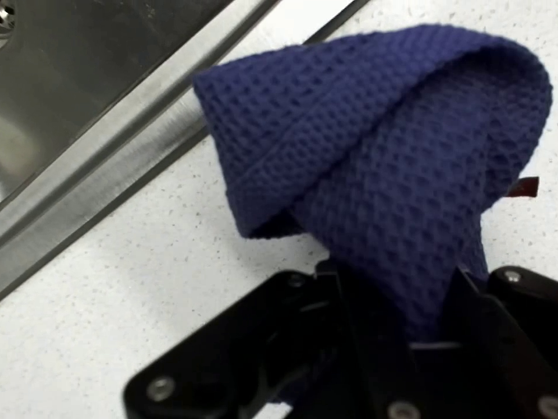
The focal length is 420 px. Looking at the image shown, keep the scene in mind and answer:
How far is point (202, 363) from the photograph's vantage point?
0.091m

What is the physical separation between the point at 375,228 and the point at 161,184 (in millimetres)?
205

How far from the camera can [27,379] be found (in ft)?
1.237

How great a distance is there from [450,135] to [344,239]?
0.042m

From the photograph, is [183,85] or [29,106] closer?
[183,85]

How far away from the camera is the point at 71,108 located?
0.401 meters

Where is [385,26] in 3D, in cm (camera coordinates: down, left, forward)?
(-10.4, -6.1, 23.8)

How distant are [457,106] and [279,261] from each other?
7.83 inches

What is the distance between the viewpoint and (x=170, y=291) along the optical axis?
1.062 feet

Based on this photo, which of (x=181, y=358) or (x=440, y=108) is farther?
(x=440, y=108)

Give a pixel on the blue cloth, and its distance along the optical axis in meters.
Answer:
[422, 175], 0.117 meters

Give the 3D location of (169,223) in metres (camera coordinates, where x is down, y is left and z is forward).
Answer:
(0.010, 0.077, 0.303)

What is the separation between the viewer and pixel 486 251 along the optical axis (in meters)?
0.278

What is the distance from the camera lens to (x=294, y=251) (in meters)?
0.297

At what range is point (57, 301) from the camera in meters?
0.341

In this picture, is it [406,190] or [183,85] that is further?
[183,85]

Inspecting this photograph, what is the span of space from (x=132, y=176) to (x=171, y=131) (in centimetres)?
4.4

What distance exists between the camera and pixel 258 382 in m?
0.101
